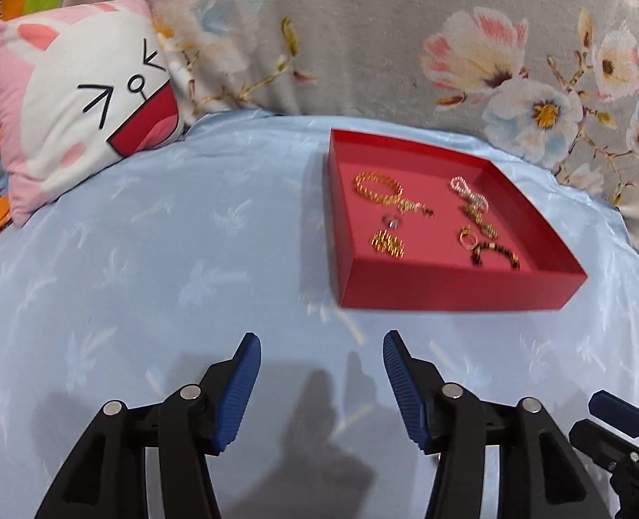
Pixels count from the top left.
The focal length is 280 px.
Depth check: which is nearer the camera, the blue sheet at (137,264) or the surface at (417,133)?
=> the blue sheet at (137,264)
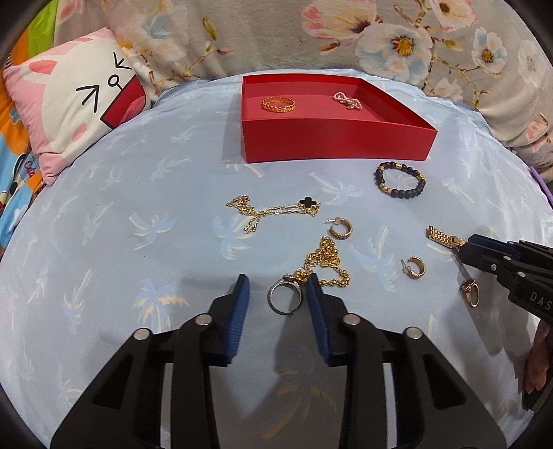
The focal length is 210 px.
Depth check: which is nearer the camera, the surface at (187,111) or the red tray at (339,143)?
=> the red tray at (339,143)
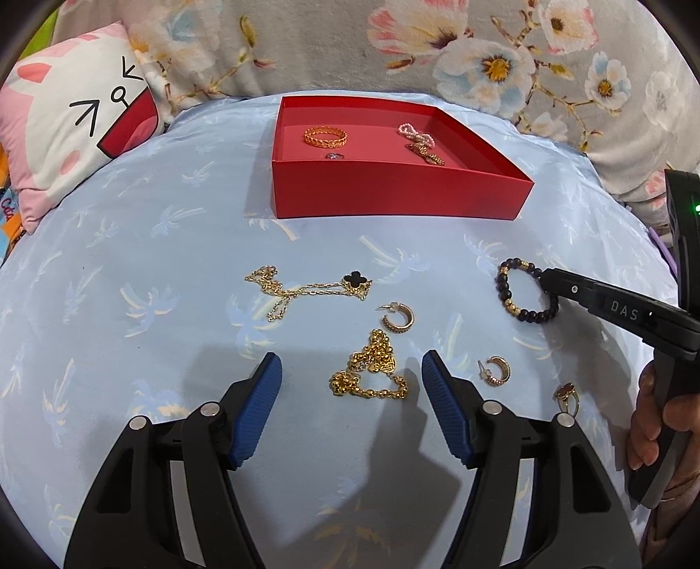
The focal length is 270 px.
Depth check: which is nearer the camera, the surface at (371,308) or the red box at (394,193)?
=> the surface at (371,308)
